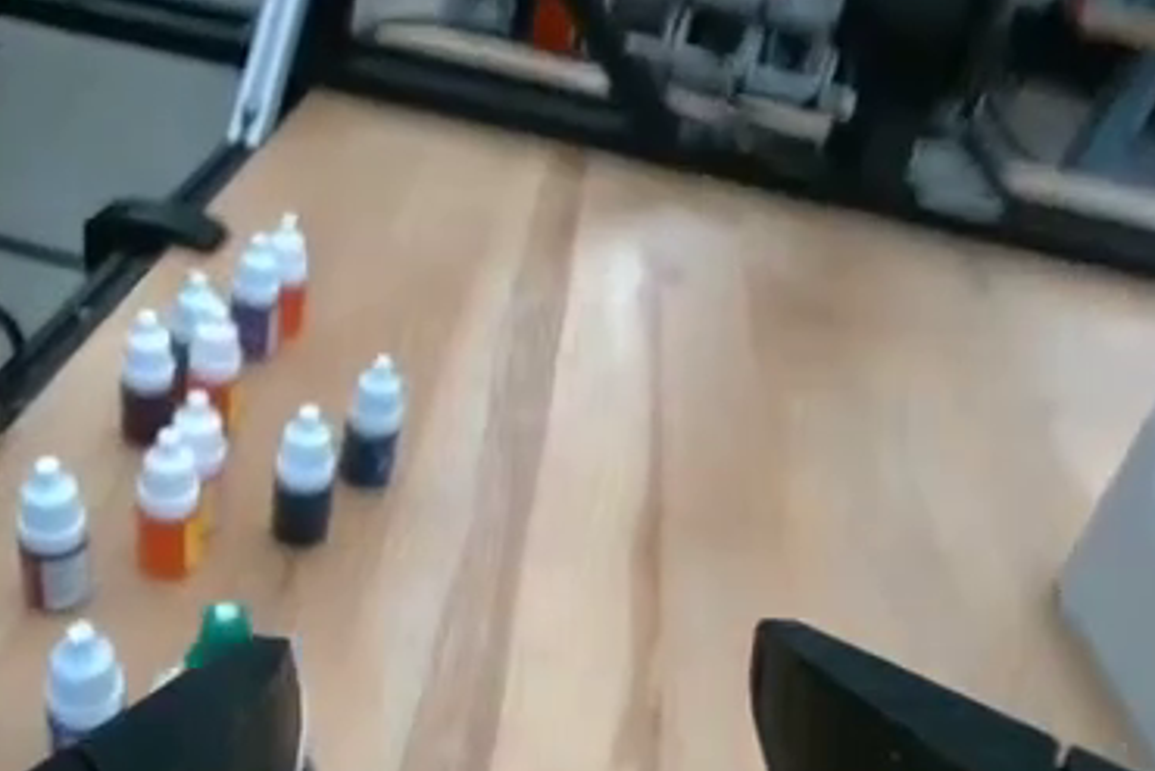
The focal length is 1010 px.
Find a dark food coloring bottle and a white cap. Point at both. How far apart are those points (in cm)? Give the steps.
Dark food coloring bottle: pixel (369, 460), depth ≈ 34.9 cm
White cap: pixel (307, 463), depth ≈ 30.9 cm
Difference across the image ≈ 1.7 cm
Depth difference = 34.9 − 30.9 = 4.0 cm
Total distance = √(difference across the image² + depth difference²) = √(1.7² + 4.0²) = 4.3 cm
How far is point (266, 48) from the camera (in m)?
0.574
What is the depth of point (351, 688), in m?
0.288
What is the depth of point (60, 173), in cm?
222.7
